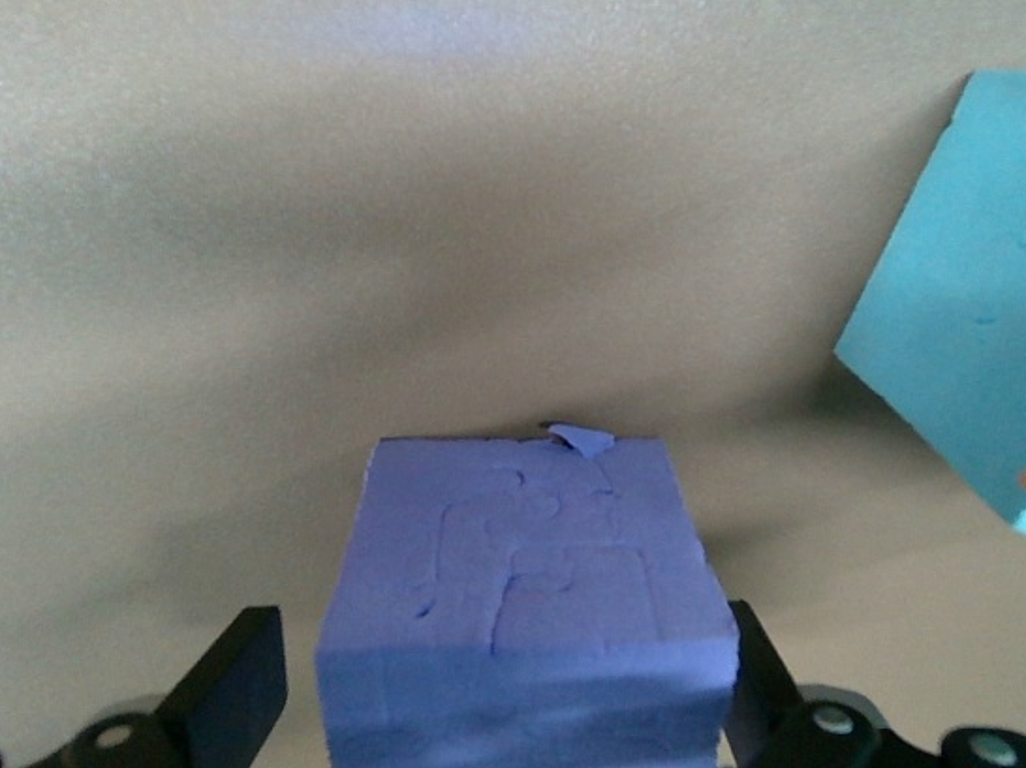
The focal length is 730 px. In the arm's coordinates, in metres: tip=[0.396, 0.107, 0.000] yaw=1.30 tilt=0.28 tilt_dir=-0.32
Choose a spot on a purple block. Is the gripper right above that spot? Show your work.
Purple block: pixel (521, 599)
Spot straight below the gripper: (501, 595)
Offset right in the picture ≈ 0.007 m
Offset up in the picture ≈ 0.041 m
Picture right, in the arm's axes = (cos(yaw), sin(yaw)) = (cos(1.30), sin(1.30)) = (0.267, 0.964)
Picture up, in the arm's axes = (-sin(yaw), cos(yaw)) = (-0.964, 0.267)
Move = offset right * picture right + offset up * picture up = 0.007 * (0.267, 0.964) + 0.041 * (-0.964, 0.267) = (-0.038, 0.018) m
New position = tip + move = (0.396, 0.107) + (-0.038, 0.018) = (0.358, 0.125) m
Distance to move = sqrt((-0.038)^2 + 0.018^2) = 0.042 m
Lined up (within 0.02 m)? 0.042 >= 0.02, so no
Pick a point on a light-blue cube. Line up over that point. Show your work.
Light-blue cube: pixel (1013, 365)
Spot straight below the gripper: (501, 595)
Offset right in the picture ≈ 0.074 m
Offset up in the picture ≈ 0.078 m
Picture right, in the arm's axes = (cos(yaw), sin(yaw)) = (cos(1.30), sin(1.30)) = (0.267, 0.964)
Picture up, in the arm's axes = (-sin(yaw), cos(yaw)) = (-0.964, 0.267)
Move = offset right * picture right + offset up * picture up = 0.074 * (0.267, 0.964) + 0.078 * (-0.964, 0.267) = (-0.055, 0.092) m
New position = tip + move = (0.396, 0.107) + (-0.055, 0.092) = (0.341, 0.199) m
Distance to move = sqrt((-0.055)^2 + 0.092^2) = 0.107 m
Already lined up (within 0.02 m)? 0.107 >= 0.02, so no
